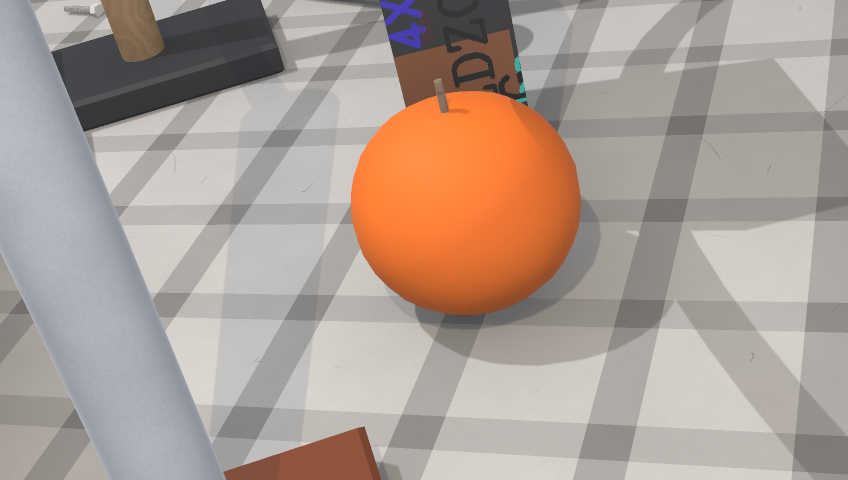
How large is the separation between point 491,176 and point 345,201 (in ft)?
0.404

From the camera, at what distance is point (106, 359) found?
0.256 m

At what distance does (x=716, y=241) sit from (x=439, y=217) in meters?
0.100

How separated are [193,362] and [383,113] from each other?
0.514 ft

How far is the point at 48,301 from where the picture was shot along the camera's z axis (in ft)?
0.813

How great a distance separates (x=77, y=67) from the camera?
23.43 inches

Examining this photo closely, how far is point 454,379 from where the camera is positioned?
0.379m

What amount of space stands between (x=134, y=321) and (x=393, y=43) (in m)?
0.176

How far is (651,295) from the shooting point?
392mm

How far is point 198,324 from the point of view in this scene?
1.411 ft

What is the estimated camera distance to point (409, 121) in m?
0.380

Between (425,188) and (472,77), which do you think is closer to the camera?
(425,188)

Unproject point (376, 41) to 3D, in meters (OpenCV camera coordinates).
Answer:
(-0.022, -0.091, 0.586)

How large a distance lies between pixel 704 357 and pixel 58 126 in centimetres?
20.3

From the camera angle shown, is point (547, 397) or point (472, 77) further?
point (472, 77)

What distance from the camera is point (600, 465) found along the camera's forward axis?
338mm

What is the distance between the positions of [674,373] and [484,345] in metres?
0.059

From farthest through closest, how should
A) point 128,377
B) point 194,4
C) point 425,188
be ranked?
point 194,4 > point 425,188 > point 128,377

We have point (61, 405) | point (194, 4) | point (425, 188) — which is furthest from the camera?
point (194, 4)

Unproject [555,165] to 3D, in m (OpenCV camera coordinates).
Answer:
(0.038, -0.022, 0.374)

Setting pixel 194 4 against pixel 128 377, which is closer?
pixel 128 377

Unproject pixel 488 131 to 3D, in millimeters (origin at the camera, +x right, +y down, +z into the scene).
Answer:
(19, -31, 369)

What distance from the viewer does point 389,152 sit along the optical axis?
37.5cm
